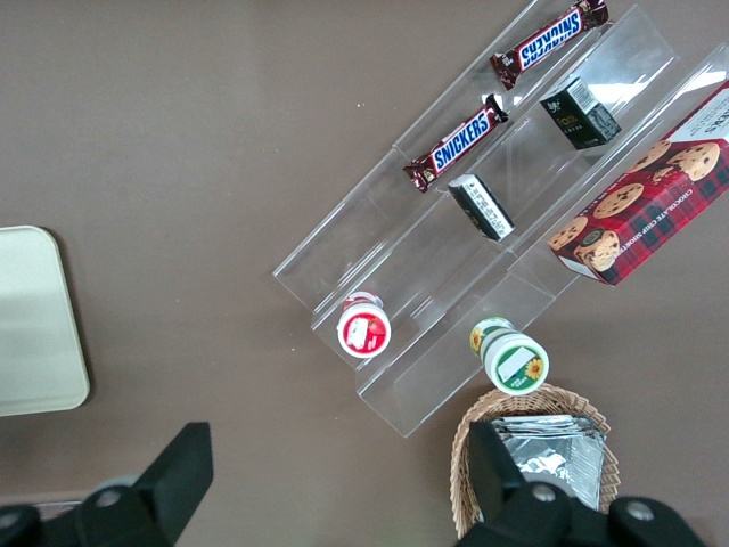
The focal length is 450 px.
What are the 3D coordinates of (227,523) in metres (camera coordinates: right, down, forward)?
(-0.210, 0.369, 0.662)

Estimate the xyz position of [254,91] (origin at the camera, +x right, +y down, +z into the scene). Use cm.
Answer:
(-14.6, -22.3, 56.6)

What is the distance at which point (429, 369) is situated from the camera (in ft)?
1.851

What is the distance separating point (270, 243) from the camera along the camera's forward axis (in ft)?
1.966

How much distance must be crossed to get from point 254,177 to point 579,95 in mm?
383

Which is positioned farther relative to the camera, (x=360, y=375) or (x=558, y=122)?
(x=360, y=375)

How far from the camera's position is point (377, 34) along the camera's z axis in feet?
1.835

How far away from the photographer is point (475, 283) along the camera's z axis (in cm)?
59.9

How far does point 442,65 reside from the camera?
56.9cm

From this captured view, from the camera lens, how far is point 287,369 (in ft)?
2.056

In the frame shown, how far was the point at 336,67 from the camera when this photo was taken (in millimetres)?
564

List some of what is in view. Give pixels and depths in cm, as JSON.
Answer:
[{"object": "cookie box", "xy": [649, 205], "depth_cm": 35.3}]

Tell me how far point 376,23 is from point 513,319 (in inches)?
15.44

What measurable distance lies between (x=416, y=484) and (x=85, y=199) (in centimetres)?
59.4

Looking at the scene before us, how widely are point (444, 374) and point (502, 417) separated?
134 mm

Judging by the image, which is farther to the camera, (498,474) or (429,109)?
(429,109)

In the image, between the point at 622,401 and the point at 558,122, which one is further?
the point at 622,401

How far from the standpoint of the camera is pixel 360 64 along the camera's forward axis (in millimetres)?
565
